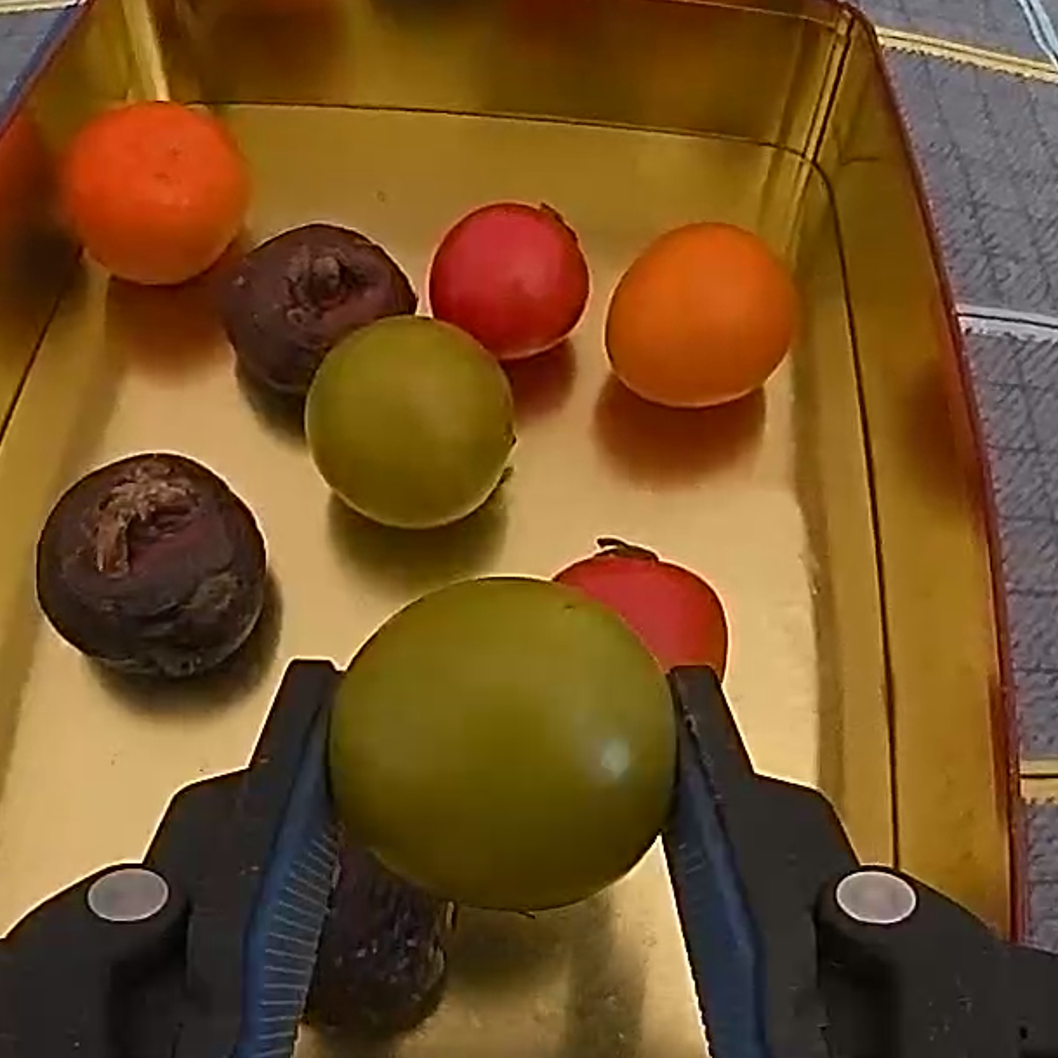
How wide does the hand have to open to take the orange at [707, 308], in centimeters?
3.6 cm
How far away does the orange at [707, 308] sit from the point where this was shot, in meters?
0.192 m or so.
